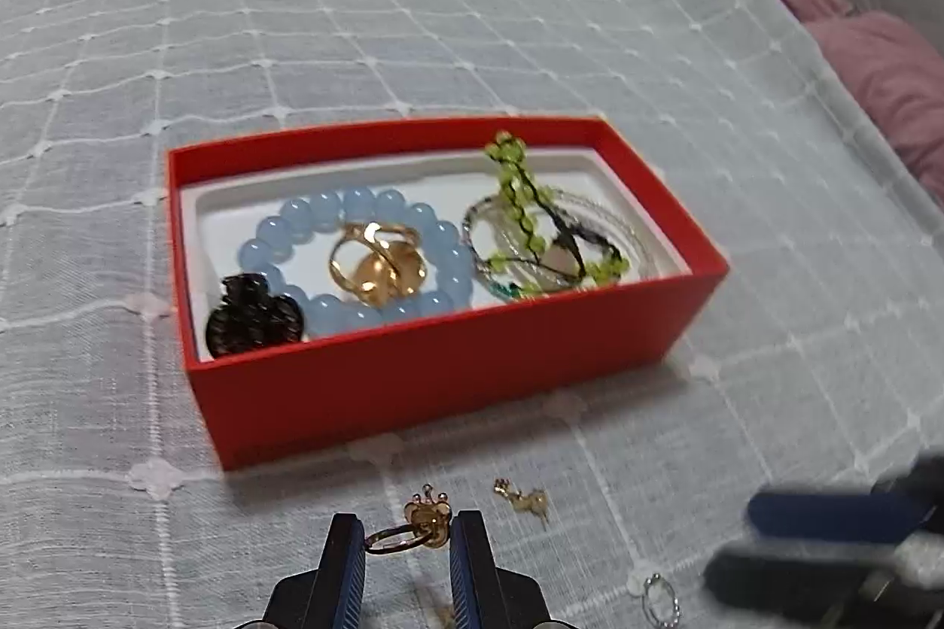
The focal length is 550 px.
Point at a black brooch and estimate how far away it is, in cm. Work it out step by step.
Location: (251, 317)
Edges: (209, 319), (296, 302)
Apparent size = √((296 − 209)² + (319 − 302)²) = 89 px
Real size ≈ 2.3 cm
Distance from the camera = focal length × real size / apparent size = 550 × 2.3 / 89 = 14.2 cm
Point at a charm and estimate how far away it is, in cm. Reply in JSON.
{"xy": [531, 501], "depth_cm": 17.4}
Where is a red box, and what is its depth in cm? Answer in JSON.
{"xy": [272, 402], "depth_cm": 14.4}
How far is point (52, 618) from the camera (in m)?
0.125
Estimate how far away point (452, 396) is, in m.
0.177
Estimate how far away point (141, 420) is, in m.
0.170
